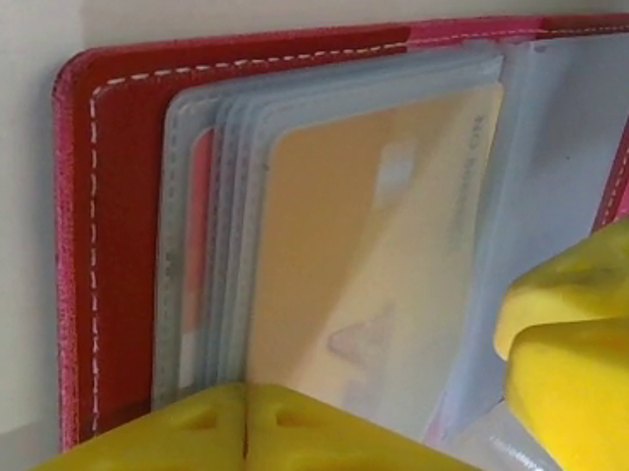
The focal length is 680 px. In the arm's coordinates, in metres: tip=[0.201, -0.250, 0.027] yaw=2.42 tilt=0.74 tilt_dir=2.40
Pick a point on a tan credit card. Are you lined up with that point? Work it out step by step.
Tan credit card: pixel (369, 211)
Spot straight below the gripper: (193, 374)
Offset right in the picture ~ 0.028 m
Offset up in the picture ~ 0.021 m
Picture right, in the arm's axes = (cos(yaw), sin(yaw)) = (cos(2.42), sin(2.42)) = (-0.751, 0.661)
Picture up, in the arm's axes = (-sin(yaw), cos(yaw)) = (-0.661, -0.751)
Move = offset right * picture right + offset up * picture up = 0.028 * (-0.751, 0.661) + 0.021 * (-0.661, -0.751) = (-0.035, 0.003) m
Target = tip + move = (0.201, -0.250) + (-0.035, 0.003) = (0.166, -0.247) m
Length of the move = sqrt((-0.035)**2 + 0.003**2) = 0.035 m
Lined up (within 0.02 m)? 0.035 >= 0.02, so no
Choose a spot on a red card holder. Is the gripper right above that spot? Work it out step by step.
Red card holder: pixel (115, 91)
Spot straight below the gripper: (193, 374)
Offset right in the picture ~ -0.012 m
Offset up in the picture ~ 0.050 m
Picture right, in the arm's axes = (cos(yaw), sin(yaw)) = (cos(2.42), sin(2.42)) = (-0.751, 0.661)
Picture up, in the arm's axes = (-sin(yaw), cos(yaw)) = (-0.661, -0.751)
Move = offset right * picture right + offset up * picture up = -0.012 * (-0.751, 0.661) + 0.050 * (-0.661, -0.751) = (-0.024, -0.045) m
Target = tip + move = (0.201, -0.250) + (-0.024, -0.045) = (0.177, -0.295) m
Length of the move = sqrt((-0.024)**2 + (-0.045)**2) = 0.051 m
Lined up (within 0.02 m)? 0.051 >= 0.02, so no
